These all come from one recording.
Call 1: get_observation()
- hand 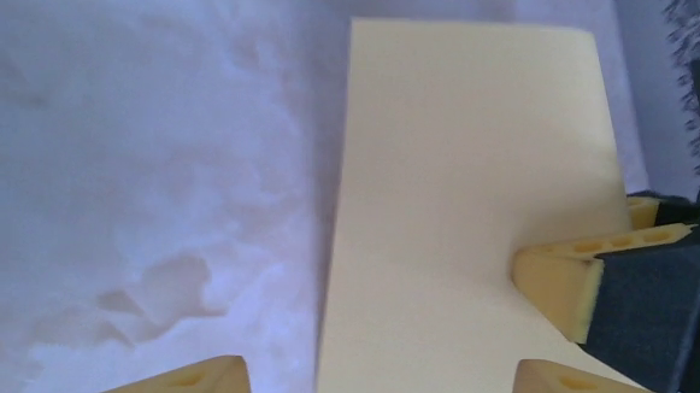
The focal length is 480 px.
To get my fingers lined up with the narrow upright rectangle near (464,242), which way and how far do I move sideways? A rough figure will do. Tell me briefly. Best guess: 34 millimeters right.
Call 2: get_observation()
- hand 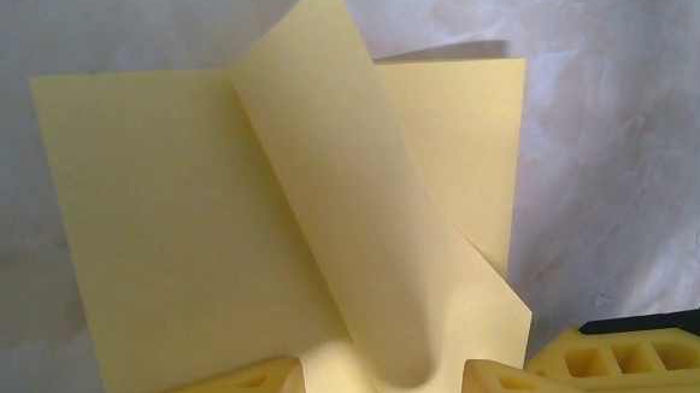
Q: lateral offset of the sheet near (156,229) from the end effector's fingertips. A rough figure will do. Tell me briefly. Around 34 millimeters left.
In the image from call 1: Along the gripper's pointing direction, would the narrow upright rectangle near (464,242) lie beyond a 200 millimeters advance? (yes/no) no
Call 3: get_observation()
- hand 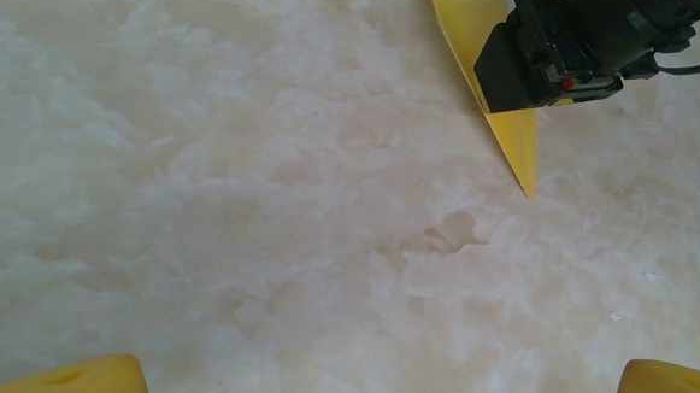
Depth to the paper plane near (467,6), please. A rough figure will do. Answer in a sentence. It's 365 millimeters away.
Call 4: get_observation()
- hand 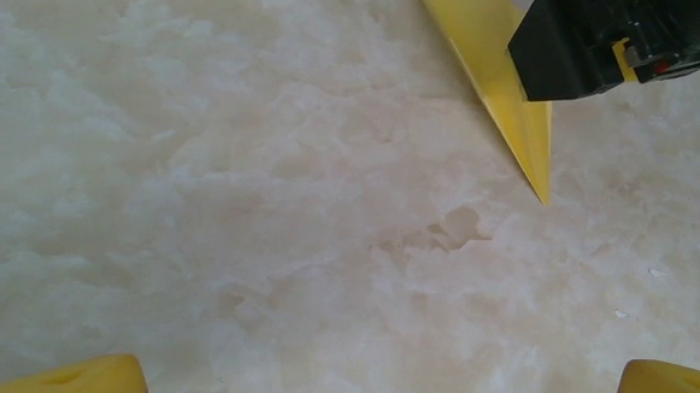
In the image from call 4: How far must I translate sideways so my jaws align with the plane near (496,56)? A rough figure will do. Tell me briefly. Estimate: 83 millimeters right.
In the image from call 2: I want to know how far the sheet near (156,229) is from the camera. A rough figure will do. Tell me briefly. Estimated at 70 millimeters.
